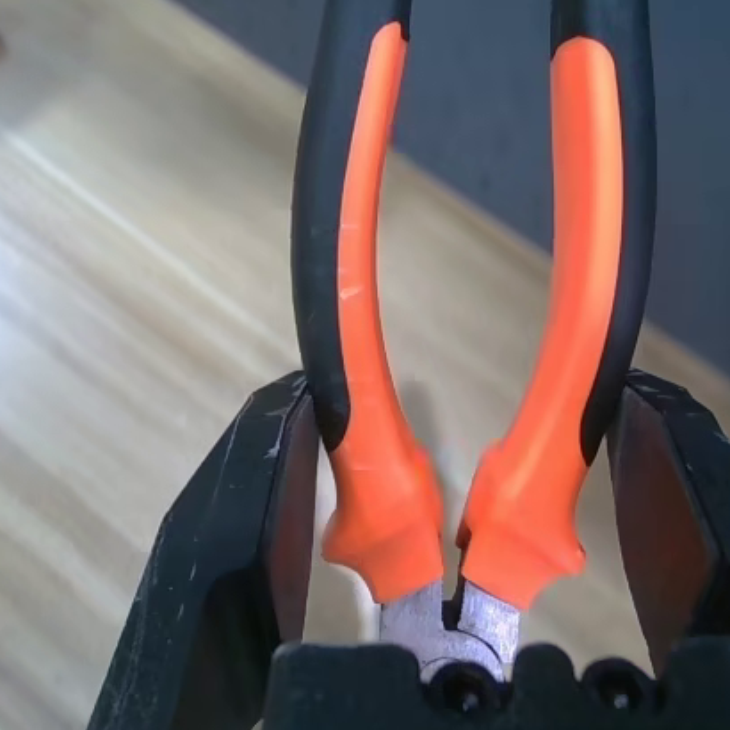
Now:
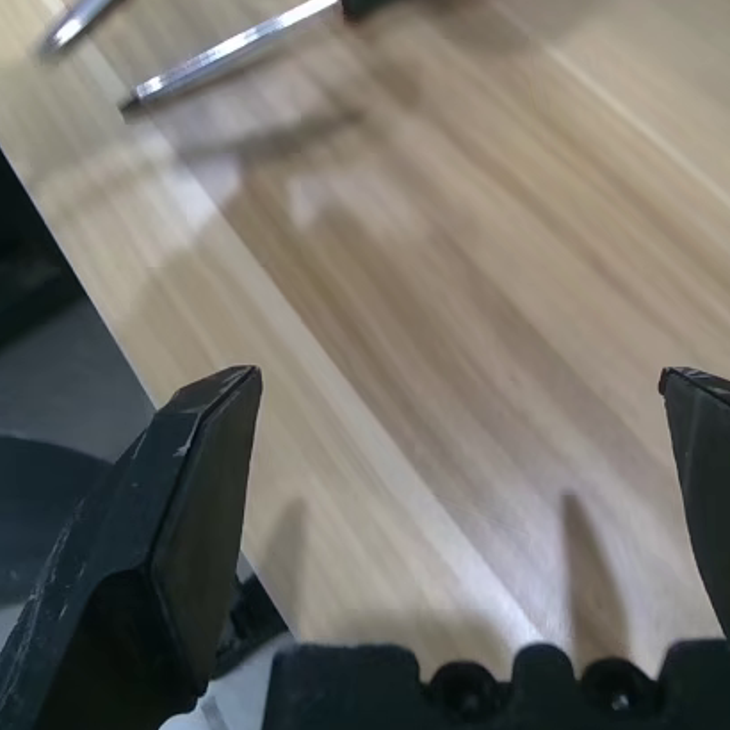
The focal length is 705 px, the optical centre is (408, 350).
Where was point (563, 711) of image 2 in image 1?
on the gripper
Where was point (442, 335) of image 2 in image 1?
out of view
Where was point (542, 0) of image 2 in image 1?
[2, 87]
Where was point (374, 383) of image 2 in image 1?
out of view
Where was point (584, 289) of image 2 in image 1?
[42, 375]
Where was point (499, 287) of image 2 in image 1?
out of view
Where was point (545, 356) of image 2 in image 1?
[2, 450]
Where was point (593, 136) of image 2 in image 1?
[53, 220]
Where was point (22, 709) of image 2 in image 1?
on the gripper
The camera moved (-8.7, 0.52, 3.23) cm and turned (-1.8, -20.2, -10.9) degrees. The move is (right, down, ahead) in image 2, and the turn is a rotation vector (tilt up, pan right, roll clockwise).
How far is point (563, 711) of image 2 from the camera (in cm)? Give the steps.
Match in image 1: it moves with the camera, so can't triangulate
Depth by eye ≈ 5.6 cm
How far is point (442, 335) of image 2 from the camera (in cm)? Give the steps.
Match in image 1: out of view, so can't triangulate
Depth by eye ≈ 21.7 cm
